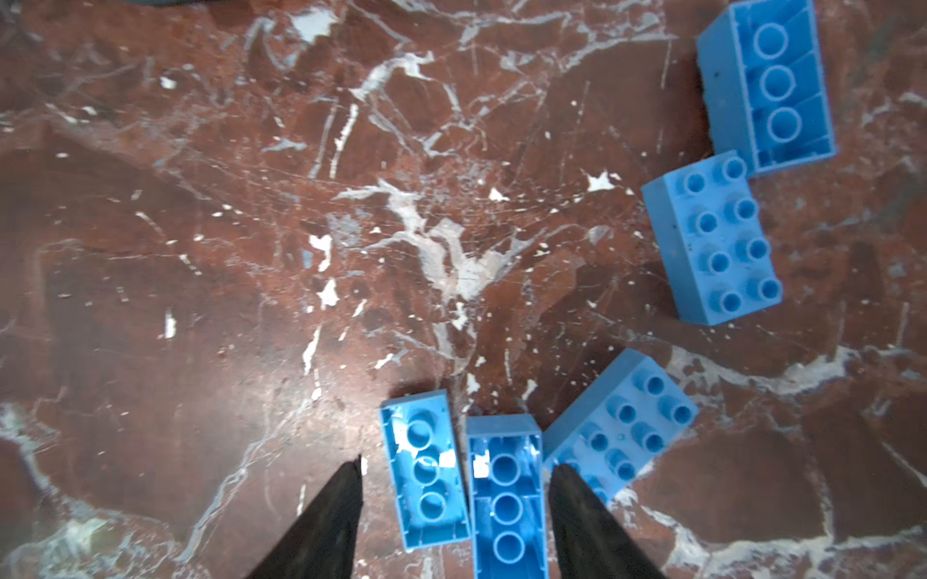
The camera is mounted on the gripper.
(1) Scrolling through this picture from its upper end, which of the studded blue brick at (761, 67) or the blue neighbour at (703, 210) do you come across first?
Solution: The studded blue brick
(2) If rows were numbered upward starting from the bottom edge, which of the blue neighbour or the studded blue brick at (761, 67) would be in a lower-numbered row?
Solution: The blue neighbour
